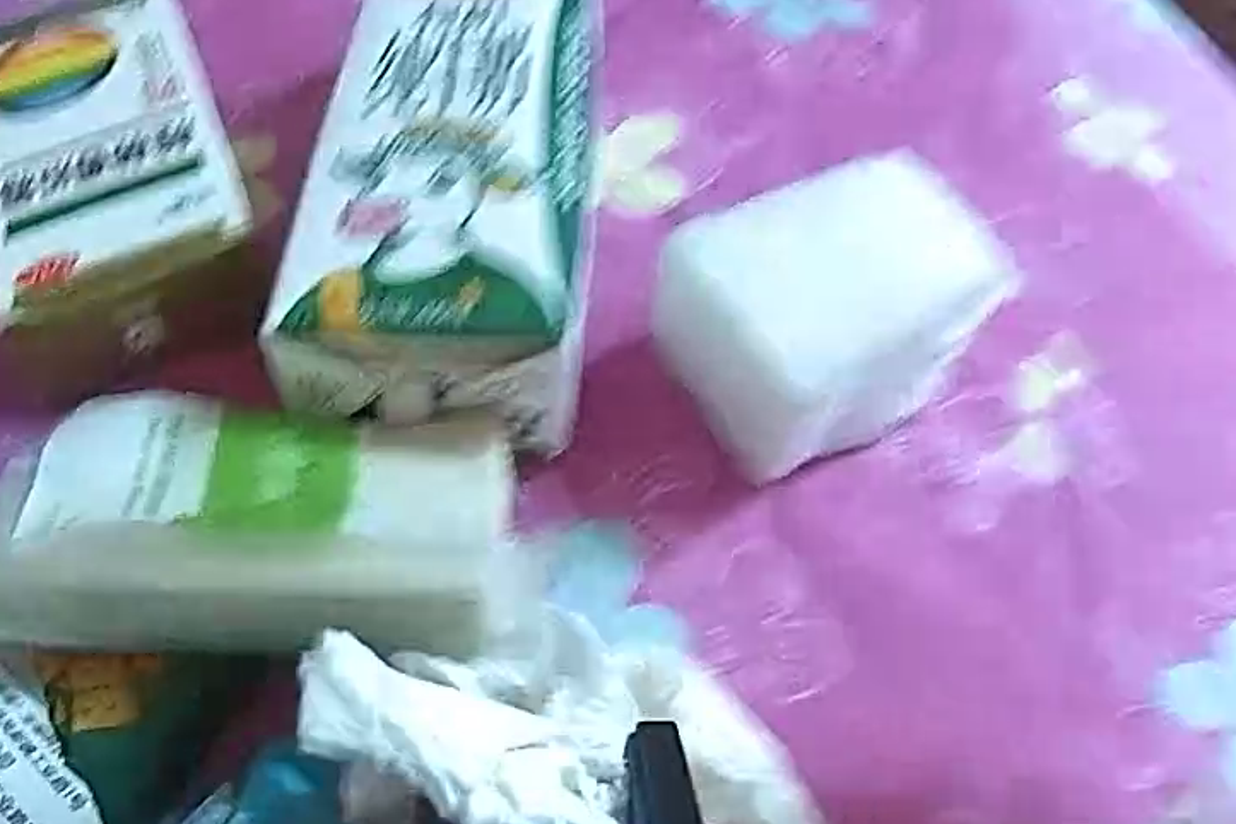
The true width of the white tissue wad at [812, 311] is 4.8cm.
The camera sees the white tissue wad at [812, 311] at a depth of 16.6cm.
